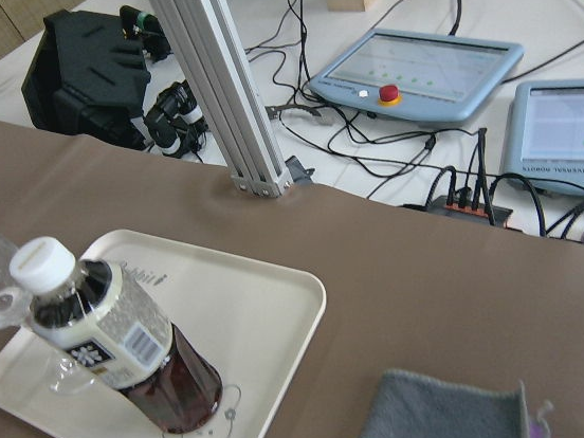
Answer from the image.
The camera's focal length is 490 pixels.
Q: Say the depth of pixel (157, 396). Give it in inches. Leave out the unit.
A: 14.3
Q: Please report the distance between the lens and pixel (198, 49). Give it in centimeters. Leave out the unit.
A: 45.1
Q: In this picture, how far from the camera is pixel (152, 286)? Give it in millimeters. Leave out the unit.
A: 534
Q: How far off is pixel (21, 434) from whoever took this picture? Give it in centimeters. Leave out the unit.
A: 45.5
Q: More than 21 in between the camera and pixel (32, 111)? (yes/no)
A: yes
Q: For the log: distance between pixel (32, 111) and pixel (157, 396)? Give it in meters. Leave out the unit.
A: 0.698
